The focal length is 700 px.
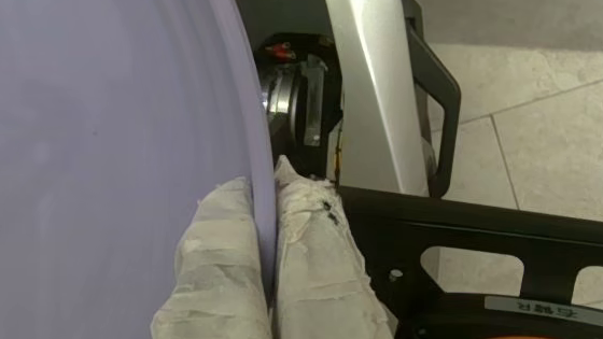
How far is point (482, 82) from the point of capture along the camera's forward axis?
107.1 centimetres

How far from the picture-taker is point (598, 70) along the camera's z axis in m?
1.032

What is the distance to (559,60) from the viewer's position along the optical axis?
1.040 m

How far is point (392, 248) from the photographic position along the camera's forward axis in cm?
24.5

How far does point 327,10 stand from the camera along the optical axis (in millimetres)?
850

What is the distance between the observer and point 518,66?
3.458 feet

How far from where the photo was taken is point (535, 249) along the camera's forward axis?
9.35 inches

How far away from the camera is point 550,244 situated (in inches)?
9.24

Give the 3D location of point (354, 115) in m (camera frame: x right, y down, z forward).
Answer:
(0.061, -0.063, 0.873)

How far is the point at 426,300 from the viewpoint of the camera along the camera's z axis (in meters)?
0.246
